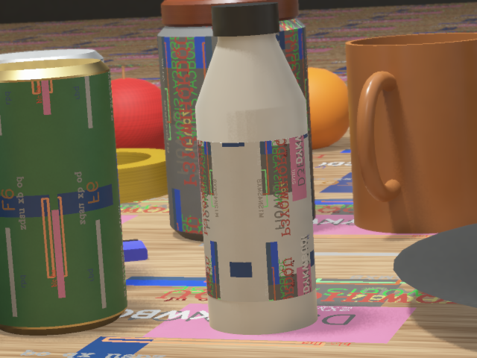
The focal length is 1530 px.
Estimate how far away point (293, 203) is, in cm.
67.5
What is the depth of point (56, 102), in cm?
68.2
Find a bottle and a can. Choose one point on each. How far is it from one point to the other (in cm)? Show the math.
Bottle: at (255, 179), depth ≈ 66.7 cm
Can: at (59, 199), depth ≈ 68.8 cm
Gap across the image ≈ 8.8 cm
Depth gap = 68.8 − 66.7 = 2.1 cm
Total distance = √(gap across the image² + depth gap²) = √(8.8² + 2.1²) = 9.0 cm
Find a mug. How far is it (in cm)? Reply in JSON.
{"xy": [413, 131], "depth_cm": 87.3}
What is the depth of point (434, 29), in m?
2.683
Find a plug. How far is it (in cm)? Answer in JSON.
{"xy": [134, 250], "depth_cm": 85.3}
